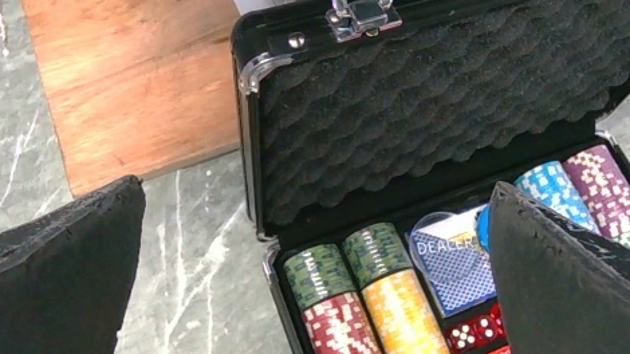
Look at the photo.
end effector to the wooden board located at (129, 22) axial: 30 centimetres.
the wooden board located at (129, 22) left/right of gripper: Left.
